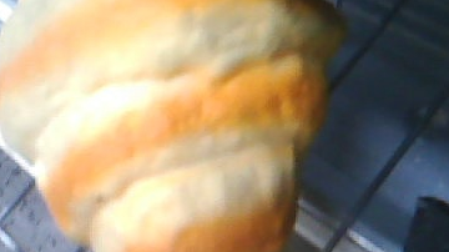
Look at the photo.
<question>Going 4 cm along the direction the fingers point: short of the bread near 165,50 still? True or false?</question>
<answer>False</answer>
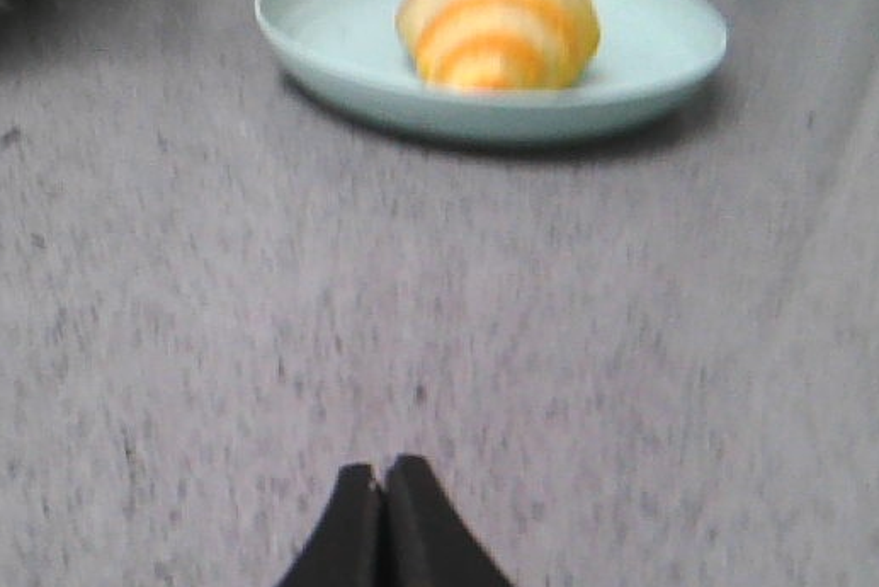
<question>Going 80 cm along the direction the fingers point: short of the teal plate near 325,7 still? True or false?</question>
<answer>False</answer>
